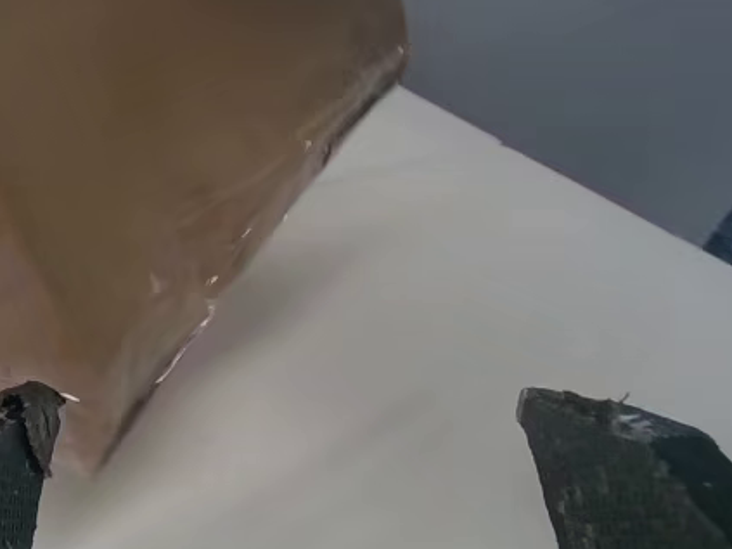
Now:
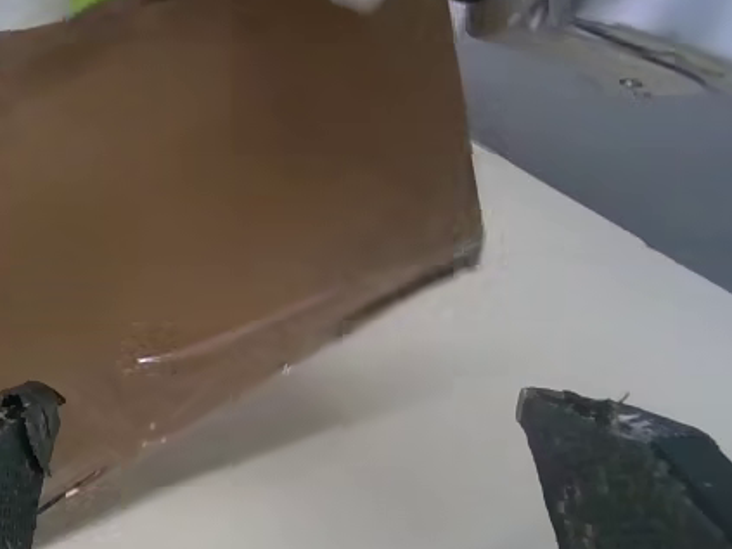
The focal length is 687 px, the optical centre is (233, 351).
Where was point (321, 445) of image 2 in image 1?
[202, 389]
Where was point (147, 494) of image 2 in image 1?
hidden
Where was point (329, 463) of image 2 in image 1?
[213, 406]
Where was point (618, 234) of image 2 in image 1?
[476, 131]
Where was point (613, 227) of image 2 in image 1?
[471, 124]
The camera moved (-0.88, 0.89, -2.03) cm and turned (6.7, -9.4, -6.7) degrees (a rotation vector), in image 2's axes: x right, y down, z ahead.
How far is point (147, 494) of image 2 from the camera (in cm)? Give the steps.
Same point in image 1: hidden, so can't triangulate
Estimated depth ≈ 26.6 cm
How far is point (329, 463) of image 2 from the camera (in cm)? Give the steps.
Same point in image 1: (213, 406)
Lens distortion: small
Without the rotation = (213, 406) rotated by (-6.7, 9.4, 6.7) degrees = (315, 493)
Shift in y = 493 − 463 = 30 px
Pixels from centre = 493 − 351 = 142 px
Depth = (focal length × move down − pixels from centre × move ahead) ÷ shift = (687 × 0.89 − 142 × (-2.03)) ÷ 30 = (611.43 − (-288.26)) ÷ 30 = 899.69 ÷ 30 = 30.0 cm
